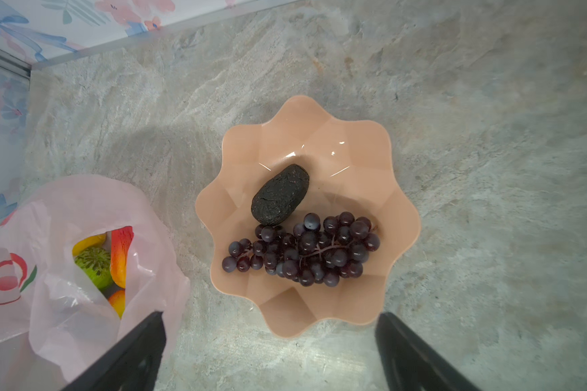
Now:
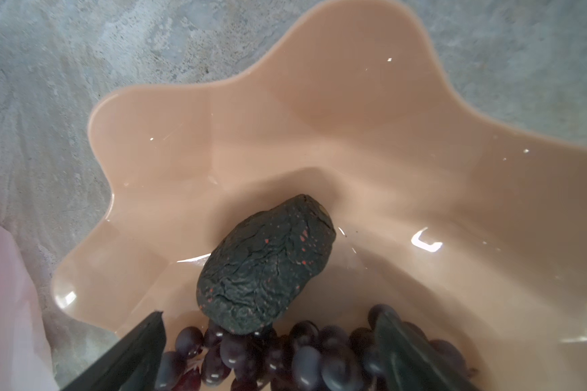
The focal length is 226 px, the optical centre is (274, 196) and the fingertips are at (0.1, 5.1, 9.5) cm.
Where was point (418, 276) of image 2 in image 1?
[351, 197]
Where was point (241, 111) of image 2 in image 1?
[270, 133]
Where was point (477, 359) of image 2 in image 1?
[377, 222]
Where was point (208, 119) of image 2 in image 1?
[259, 136]
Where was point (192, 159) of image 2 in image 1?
[251, 155]
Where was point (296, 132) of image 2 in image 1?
[293, 141]
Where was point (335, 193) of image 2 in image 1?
[310, 166]
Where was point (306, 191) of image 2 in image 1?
[296, 163]
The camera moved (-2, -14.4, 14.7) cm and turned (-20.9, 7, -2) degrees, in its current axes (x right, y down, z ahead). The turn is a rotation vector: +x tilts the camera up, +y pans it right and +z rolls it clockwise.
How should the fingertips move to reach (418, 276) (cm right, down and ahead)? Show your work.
Match in image 1: (351, 197)
Lens distortion: small
Corrected for the turn = (351, 197) rotated by (20.9, -7, 2) degrees = (326, 115)
Parallax in y = 115 - 276 = -161 px
Pixels from centre = 115 - 196 = -81 px
Depth = (focal length * move down - pixels from centre * move ahead) / parallax = (226 * (-14.4) - (-81) * 14.7) / (-161) = (-3254.4 - (-1190.7)) / (-161) = -2063.7 / (-161) = 12.8 cm
Right of the camera: about 8.2 cm
Down from the camera: about 4.2 cm
From the fingertips = (right, down, depth) - fingertips = (8.2, 4.2, 12.8) - (0.1, 5.1, 9.5) = (8.1, -0.9, 3.3) cm
Would closing now pinch that exact spot? no
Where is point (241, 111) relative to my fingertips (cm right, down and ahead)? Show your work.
Match in image 1: (270, 133)
Lens distortion: small, but non-square pixels can throw off triangulation
Estimated depth: about 10.2 cm
Right of the camera: about -1.5 cm
Down from the camera: about -3.6 cm
From the fingertips = (right, down, depth) - fingertips = (-1.5, -3.6, 10.2) - (0.1, 5.1, 9.5) = (-1.6, -8.7, 0.7) cm
Would closing now pinch that exact spot? no
